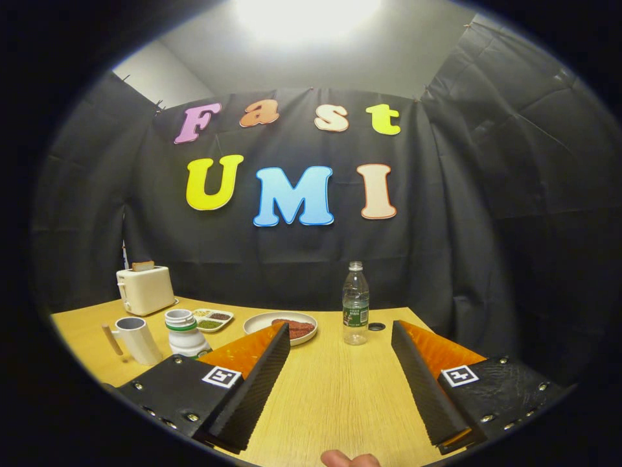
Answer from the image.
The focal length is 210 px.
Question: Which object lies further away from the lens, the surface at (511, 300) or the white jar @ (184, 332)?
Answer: The surface at (511, 300).

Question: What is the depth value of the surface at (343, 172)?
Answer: 88.0 centimetres.

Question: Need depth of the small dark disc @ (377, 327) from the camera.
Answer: 50.1 centimetres.

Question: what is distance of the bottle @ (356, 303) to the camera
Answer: 41.5 centimetres.

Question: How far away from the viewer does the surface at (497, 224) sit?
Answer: 52.1 centimetres.

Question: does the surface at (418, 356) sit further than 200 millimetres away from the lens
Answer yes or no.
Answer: No.

